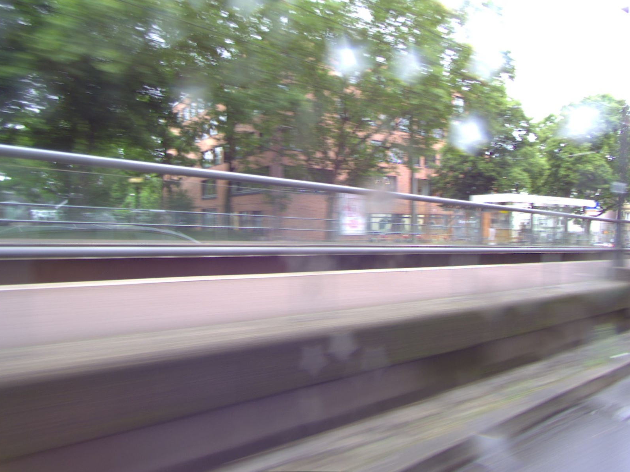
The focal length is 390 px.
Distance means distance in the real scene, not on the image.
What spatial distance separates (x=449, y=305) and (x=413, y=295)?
48 centimetres

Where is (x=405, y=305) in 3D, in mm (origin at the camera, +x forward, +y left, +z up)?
(3634, -847, -623)

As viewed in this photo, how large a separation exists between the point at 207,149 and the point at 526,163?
77.4 ft

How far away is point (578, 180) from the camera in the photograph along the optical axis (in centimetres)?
4003

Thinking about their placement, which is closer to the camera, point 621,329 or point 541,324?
point 541,324

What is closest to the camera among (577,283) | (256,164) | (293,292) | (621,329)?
(293,292)

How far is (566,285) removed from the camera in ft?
17.5

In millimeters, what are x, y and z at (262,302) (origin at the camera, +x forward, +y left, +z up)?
(3476, 476, -574)

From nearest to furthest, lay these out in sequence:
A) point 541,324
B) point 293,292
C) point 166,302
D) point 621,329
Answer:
point 166,302 < point 293,292 < point 541,324 < point 621,329

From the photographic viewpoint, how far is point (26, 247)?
1.71 meters

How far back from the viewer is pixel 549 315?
4.42 metres

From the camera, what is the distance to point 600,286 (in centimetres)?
533

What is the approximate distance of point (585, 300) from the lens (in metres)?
4.94

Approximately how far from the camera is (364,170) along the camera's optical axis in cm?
2896

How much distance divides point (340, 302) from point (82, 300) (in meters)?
2.24

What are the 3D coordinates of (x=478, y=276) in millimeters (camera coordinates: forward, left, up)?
(5884, -2449, -587)

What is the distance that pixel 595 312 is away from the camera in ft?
17.1

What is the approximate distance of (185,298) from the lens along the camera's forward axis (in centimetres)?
349

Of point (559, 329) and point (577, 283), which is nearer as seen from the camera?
point (559, 329)

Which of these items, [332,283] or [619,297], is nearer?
[332,283]

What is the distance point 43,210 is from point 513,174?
31.3 m

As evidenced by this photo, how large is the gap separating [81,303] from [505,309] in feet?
12.6

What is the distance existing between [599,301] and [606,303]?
44 cm
